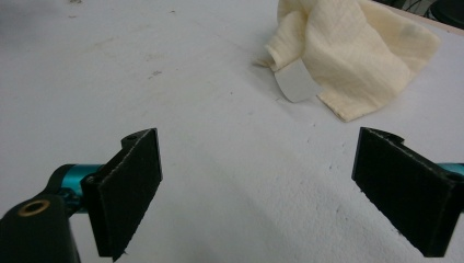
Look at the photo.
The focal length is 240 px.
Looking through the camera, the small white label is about 0.214m away.
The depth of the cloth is 0.219m.
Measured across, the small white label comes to 0.028m.
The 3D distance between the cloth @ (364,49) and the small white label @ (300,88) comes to 0.072m.
